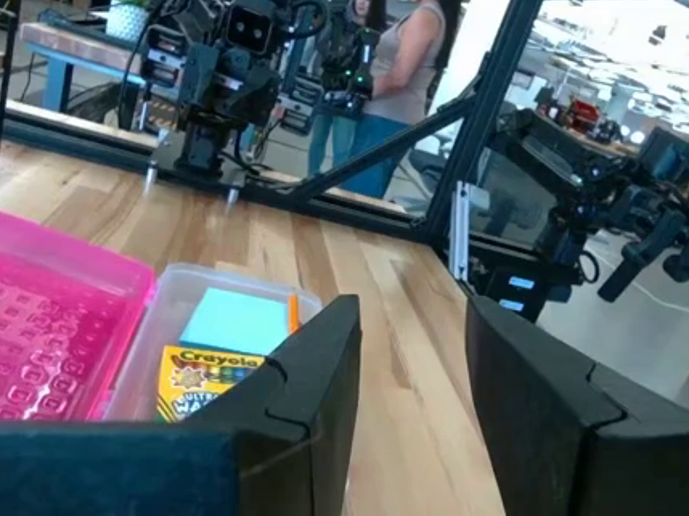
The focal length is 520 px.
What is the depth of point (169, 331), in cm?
37.3
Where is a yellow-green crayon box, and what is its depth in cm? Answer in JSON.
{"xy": [201, 372], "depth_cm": 31.5}
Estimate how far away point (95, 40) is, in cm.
161.8
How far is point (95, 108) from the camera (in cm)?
207.9
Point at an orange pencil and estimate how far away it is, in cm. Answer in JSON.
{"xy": [294, 299], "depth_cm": 43.7}
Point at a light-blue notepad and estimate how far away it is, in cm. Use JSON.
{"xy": [236, 322], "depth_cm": 38.9}
